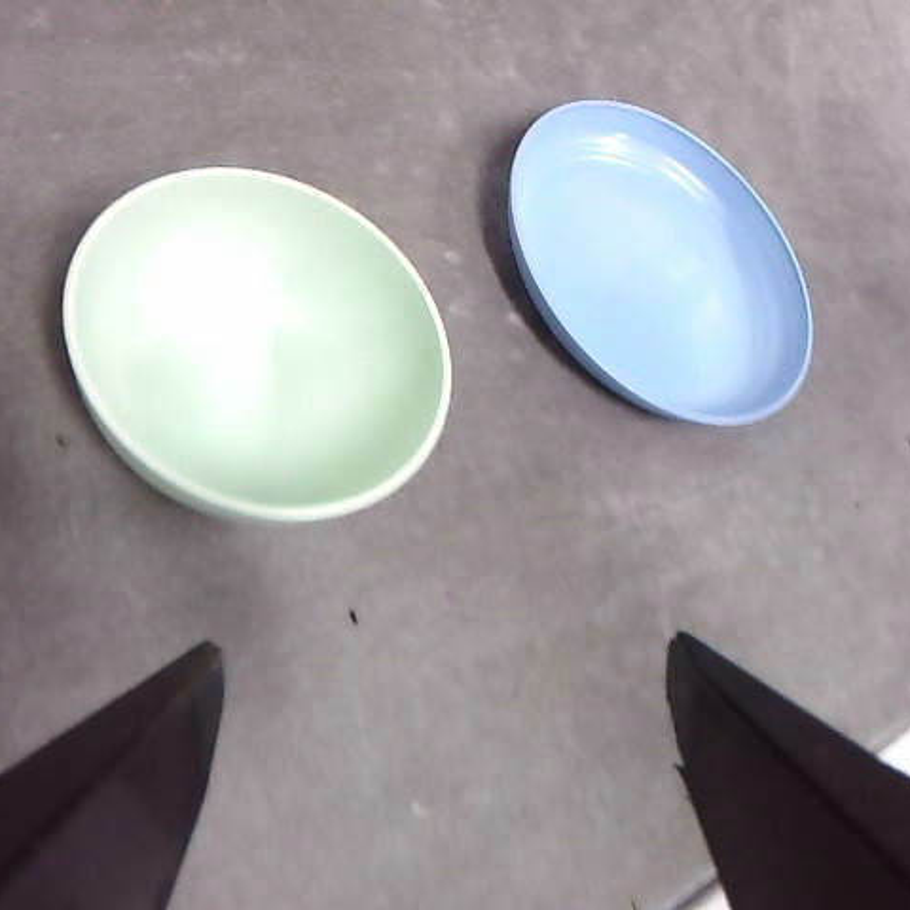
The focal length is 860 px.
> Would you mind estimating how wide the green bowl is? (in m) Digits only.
0.138
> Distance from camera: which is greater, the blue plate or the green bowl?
blue plate
